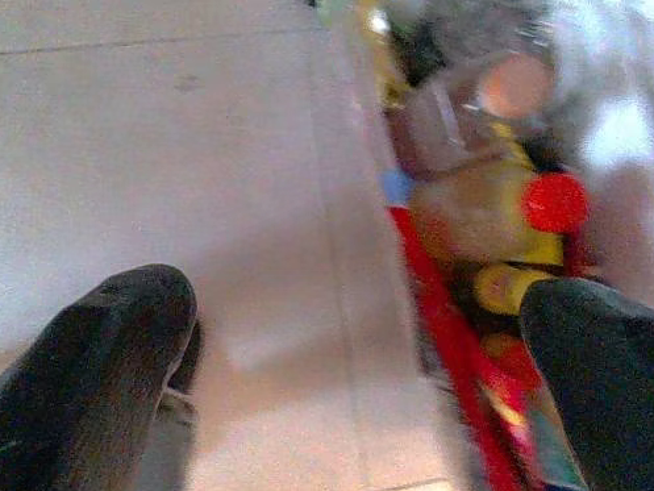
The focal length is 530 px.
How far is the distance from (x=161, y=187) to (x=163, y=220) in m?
0.04

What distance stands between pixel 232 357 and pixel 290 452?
138mm

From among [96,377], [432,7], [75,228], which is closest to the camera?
[96,377]

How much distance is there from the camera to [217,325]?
2.086 ft

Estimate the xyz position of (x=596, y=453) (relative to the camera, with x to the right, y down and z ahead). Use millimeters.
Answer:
(39, 30, 79)

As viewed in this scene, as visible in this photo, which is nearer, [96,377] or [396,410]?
[96,377]

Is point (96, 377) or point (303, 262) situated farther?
point (303, 262)

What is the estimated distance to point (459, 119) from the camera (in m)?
0.34

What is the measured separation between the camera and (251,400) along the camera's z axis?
2.117 feet

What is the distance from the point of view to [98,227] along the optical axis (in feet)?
2.00

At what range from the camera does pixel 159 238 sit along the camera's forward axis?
62.1cm

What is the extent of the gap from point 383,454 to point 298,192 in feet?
1.14

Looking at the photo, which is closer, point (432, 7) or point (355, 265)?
point (432, 7)

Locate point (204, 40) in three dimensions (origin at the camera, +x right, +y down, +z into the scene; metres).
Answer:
(-0.147, -0.246, 0.628)

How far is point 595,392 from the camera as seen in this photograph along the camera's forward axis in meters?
0.08

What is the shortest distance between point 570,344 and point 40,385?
7.7cm

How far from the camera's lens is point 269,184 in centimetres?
64.4

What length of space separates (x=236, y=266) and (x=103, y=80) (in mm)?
267

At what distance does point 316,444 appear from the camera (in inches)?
26.09

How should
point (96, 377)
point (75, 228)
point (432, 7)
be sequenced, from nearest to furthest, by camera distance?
point (96, 377), point (432, 7), point (75, 228)

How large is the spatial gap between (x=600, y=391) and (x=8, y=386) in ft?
0.26

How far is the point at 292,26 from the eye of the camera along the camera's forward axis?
0.65 metres

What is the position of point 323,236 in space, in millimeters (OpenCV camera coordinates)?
(-5, -11, 659)
